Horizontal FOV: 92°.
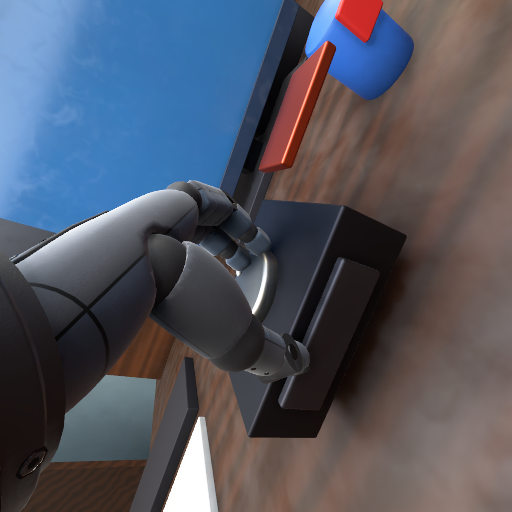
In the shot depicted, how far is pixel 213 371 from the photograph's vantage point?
43.0cm

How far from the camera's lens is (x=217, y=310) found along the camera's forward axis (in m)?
0.075

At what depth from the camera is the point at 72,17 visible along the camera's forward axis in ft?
1.100

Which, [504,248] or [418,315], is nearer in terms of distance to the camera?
[504,248]

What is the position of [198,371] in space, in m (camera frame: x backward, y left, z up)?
(-0.509, 0.120, -0.241)

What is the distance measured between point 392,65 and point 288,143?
0.521 ft

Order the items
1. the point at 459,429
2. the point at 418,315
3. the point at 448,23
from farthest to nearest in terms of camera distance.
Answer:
the point at 448,23 → the point at 418,315 → the point at 459,429

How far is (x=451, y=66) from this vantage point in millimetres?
176

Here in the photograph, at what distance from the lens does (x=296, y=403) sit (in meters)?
0.136

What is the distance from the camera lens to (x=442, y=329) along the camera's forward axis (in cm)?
13.4

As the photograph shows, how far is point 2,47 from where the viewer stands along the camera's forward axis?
32.1cm

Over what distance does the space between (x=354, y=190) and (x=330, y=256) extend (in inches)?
5.30

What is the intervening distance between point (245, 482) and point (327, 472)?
0.434 feet

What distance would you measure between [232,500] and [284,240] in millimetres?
298

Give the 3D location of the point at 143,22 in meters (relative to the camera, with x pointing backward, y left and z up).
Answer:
(-0.360, 0.166, 0.346)

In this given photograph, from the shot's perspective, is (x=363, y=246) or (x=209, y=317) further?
(x=363, y=246)

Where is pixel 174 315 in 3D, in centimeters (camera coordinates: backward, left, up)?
(-7.1, 2.4, -1.7)

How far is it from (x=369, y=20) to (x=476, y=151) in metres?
0.140

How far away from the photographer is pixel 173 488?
0.407m

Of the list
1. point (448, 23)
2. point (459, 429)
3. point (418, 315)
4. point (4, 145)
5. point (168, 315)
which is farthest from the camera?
point (4, 145)

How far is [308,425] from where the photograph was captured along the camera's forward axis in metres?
0.151

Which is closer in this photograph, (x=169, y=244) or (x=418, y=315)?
(x=169, y=244)

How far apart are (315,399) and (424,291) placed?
0.301 feet
